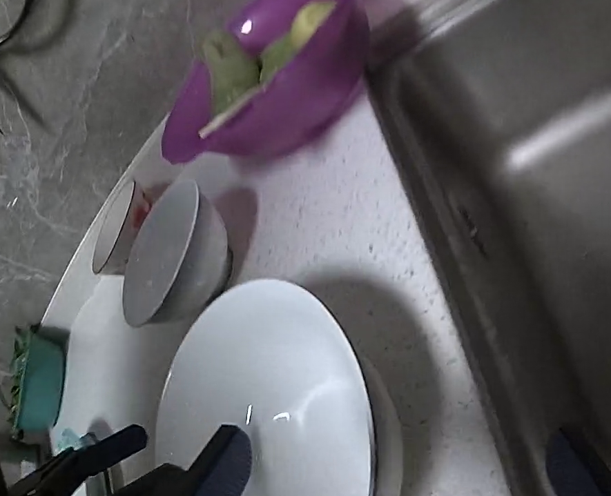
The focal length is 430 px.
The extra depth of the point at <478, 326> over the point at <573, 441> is 0.110 metres.
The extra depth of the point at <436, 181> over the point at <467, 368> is 0.105 metres.
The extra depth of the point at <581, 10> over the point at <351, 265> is 0.056 metres.
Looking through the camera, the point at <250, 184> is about 0.366 metres away.
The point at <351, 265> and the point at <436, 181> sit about 0.088 metres from each other.
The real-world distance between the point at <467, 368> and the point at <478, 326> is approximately 0.029 metres.
